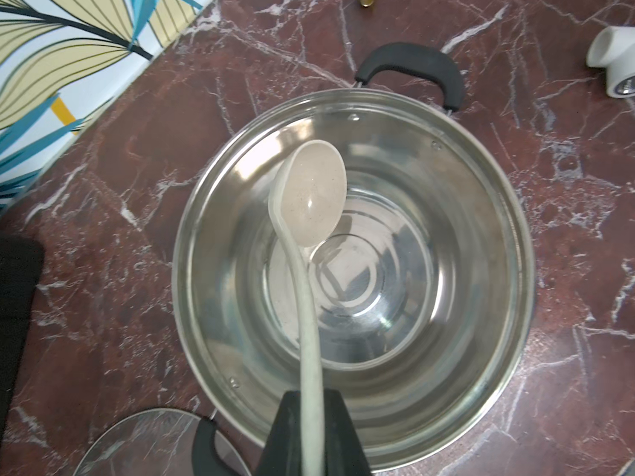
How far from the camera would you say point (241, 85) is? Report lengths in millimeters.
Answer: Point (241, 85) sits about 398mm away.
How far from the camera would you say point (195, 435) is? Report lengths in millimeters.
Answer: Point (195, 435) sits about 196mm away.
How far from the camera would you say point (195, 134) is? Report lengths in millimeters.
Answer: Point (195, 134) sits about 393mm away.
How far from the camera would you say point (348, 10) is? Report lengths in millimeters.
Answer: Point (348, 10) sits about 396mm away.
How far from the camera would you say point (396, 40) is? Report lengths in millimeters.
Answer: Point (396, 40) sits about 376mm away.
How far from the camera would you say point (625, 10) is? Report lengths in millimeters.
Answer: Point (625, 10) sits about 339mm away.
